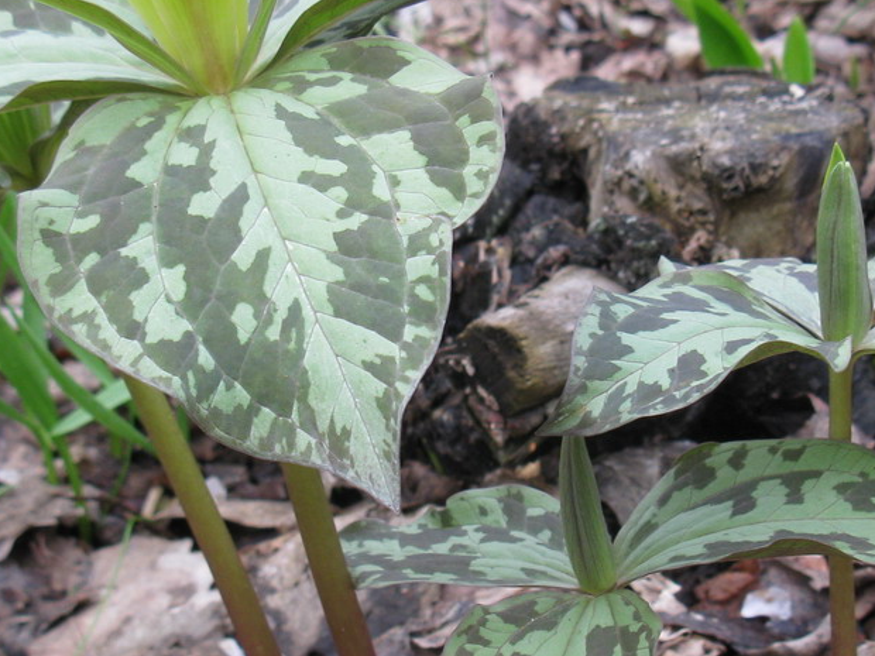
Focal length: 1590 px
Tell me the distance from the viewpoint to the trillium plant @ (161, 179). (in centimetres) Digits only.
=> 37
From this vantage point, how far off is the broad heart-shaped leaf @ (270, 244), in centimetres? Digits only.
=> 35
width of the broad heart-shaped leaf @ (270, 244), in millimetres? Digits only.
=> 103
